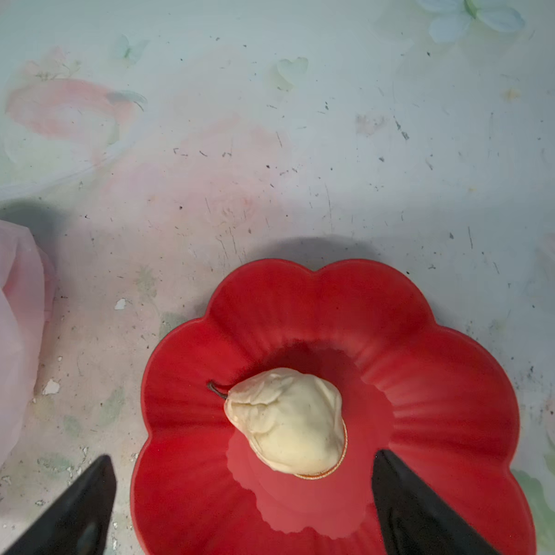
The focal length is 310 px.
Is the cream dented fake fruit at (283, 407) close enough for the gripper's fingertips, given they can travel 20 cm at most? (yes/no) Yes
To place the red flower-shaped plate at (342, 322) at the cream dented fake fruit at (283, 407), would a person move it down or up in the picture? Down
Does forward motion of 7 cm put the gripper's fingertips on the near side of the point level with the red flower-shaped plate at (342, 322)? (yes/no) Yes
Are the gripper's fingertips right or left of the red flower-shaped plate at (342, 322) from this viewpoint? Left
